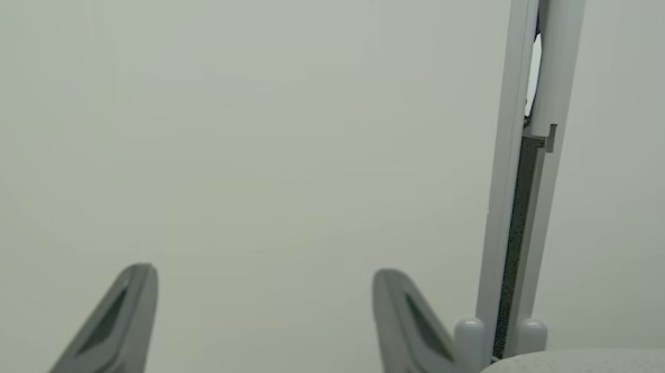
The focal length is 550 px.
depth of point (430, 58): 0.663 meters
depth of point (173, 66): 0.658 meters
depth of point (186, 133): 0.678 meters
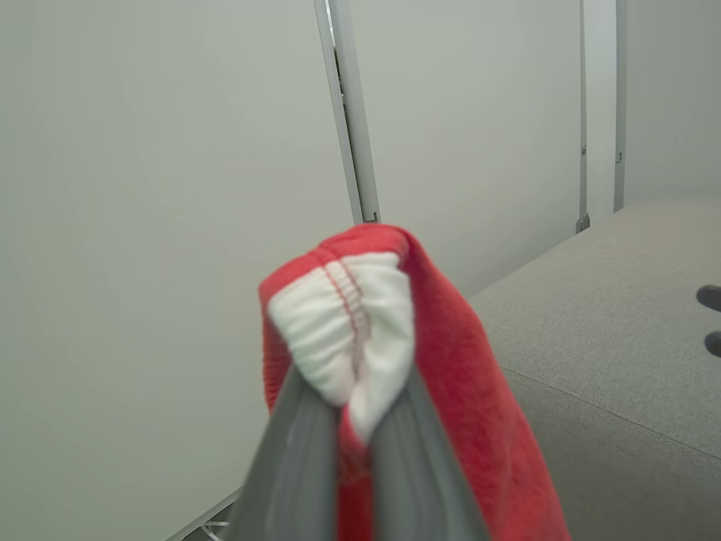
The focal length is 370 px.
depth of point (118, 201): 0.515 meters
depth of point (601, 73): 1.268 meters
depth of point (78, 23): 0.449 meters
